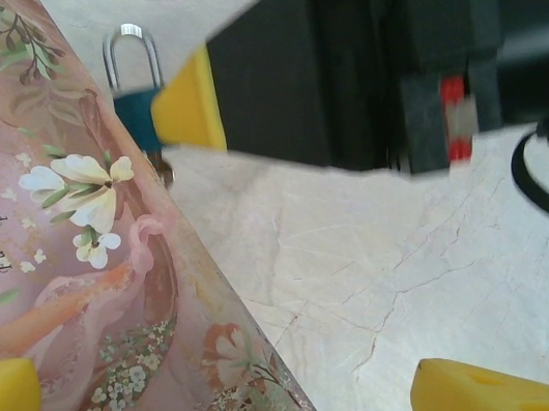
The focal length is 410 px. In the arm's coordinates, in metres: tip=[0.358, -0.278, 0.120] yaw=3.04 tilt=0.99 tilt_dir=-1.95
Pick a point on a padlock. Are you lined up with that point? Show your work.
Padlock: at (133, 100)
Going straight down, the gripper lands at: (196, 390)
Error right in the picture ≈ -0.025 m
Error up in the picture ≈ 0.104 m
Picture right, in the arm's axes = (cos(yaw), sin(yaw)) = (cos(3.04), sin(3.04)) = (-0.995, 0.101)
Picture up, in the arm's axes = (-sin(yaw), cos(yaw)) = (-0.101, -0.995)
Move = error right * picture right + error up * picture up = -0.025 * (-0.995, 0.101) + 0.104 * (-0.101, -0.995) = (0.014, -0.106) m
New position = tip + move = (0.358, -0.278) + (0.014, -0.106) = (0.372, -0.384) m
Length of the move = sqrt(0.014^2 + (-0.106)^2) = 0.107 m
Lined up (within 0.02 m)? 0.107 >= 0.02, so no
